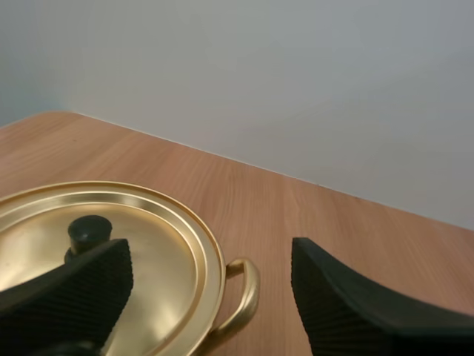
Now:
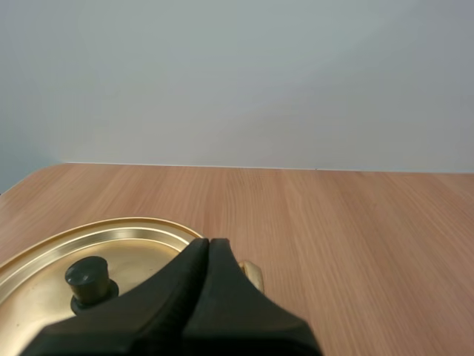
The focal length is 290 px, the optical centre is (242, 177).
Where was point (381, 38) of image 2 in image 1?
[416, 76]
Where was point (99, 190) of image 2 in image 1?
[102, 149]
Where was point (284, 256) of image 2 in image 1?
[271, 261]
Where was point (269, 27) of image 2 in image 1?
[314, 36]
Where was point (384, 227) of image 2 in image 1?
[371, 258]
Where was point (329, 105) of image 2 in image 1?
[348, 127]
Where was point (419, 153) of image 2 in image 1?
[419, 195]
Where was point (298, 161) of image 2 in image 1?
[303, 172]
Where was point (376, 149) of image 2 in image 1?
[380, 181]
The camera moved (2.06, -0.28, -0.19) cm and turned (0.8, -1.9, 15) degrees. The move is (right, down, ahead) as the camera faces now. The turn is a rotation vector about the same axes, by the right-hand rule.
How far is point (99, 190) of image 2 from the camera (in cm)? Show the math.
Match in image 1: (102, 149)
Lens distortion: small
With the camera's turn undone = (102, 149) rotated by (-0.8, 1.9, -15) degrees = (112, 189)
Parallax in x = 112 - 99 = 13 px
Pixels from centre = 112 - 242 = -130 px
Depth = (focal length * move right - pixels from centre * move ahead) / parallax = (290 * 2.06 - (-130) * (-0.19)) / 13 = (597.4 - 24.7) / 13 = 572.7 / 13 = 44.1 cm
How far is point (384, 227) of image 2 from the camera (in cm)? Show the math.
Match in image 1: (371, 258)
Lens distortion: small
With the camera's turn undone = (371, 258) rotated by (-0.8, 1.9, -15) degrees = (401, 226)
Parallax in x = 401 - 384 = 17 px
Pixels from centre = 401 - 242 = 159 px
Depth = (focal length * move right - pixels from centre * move ahead) / parallax = (290 * 2.06 - 159 * (-0.19)) / 17 = (597.4 - (-30.21)) / 17 = 627.61 / 17 = 36.9 cm
